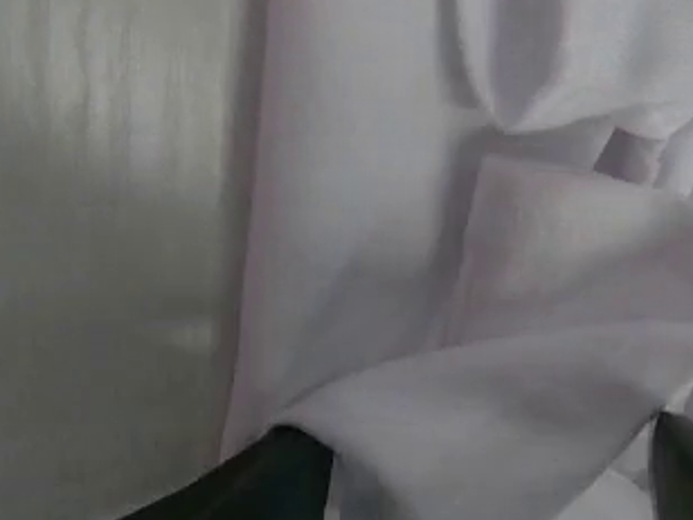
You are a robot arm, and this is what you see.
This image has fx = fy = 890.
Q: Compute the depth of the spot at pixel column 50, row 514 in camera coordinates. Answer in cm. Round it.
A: 13cm
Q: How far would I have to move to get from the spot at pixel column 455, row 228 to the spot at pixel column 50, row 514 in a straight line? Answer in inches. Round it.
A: 3in
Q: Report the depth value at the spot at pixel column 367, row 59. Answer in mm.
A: 124mm
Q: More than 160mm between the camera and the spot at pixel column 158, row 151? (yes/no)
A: no
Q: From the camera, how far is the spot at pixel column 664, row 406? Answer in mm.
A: 131mm
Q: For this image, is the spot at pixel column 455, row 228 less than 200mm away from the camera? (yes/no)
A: yes
